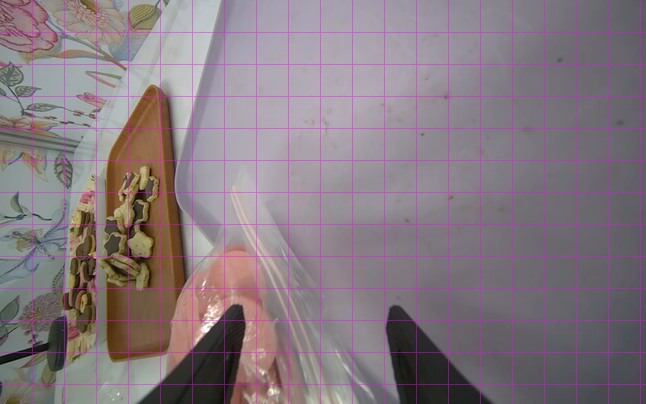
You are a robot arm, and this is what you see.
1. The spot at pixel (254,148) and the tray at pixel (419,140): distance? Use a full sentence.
Measured in 3D, the distance from the spot at pixel (254,148) to the tray at pixel (419,140) is 122mm.
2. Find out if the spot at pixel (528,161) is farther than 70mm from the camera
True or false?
true
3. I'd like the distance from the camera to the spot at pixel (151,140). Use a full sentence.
The image puts the spot at pixel (151,140) at a depth of 315mm.
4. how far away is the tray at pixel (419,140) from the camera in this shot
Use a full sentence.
The distance from the camera to the tray at pixel (419,140) is 109mm.
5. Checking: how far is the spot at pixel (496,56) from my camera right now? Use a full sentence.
From the lens, the spot at pixel (496,56) is about 94mm away.
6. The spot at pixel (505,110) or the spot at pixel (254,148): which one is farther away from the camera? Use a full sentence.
Comparing the spot at pixel (254,148) and the spot at pixel (505,110), the more distant object is the spot at pixel (254,148).
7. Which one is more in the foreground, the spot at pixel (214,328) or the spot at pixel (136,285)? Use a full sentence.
Between the spot at pixel (136,285) and the spot at pixel (214,328), the nearer to the camera turns out to be the spot at pixel (214,328).
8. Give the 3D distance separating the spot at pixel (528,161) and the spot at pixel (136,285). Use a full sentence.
The distance of the spot at pixel (528,161) from the spot at pixel (136,285) is about 387mm.
